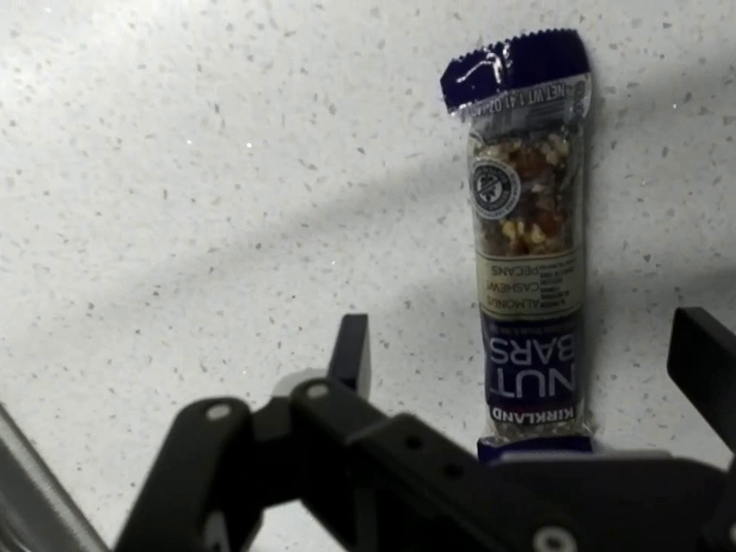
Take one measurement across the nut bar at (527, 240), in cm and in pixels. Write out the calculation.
Actual size ≈ 14.3 cm
Edge pixels: (513, 38), (541, 443)
Size in pixels = √((541 − 513)² + (443 − 38)²) = 406 px
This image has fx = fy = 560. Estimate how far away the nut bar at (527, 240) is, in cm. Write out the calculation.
Distance = focal length × actual size ÷ size in pixels = 560 × 14.3 ÷ 406 = 19.7 cm
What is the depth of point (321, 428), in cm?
10.4
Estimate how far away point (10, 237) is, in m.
0.225
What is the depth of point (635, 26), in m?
0.171
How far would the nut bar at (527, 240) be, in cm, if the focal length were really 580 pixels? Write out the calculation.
Distance = focal length × actual size ÷ size in pixels = 580 × 14.3 ÷ 406 = 20.4 cm
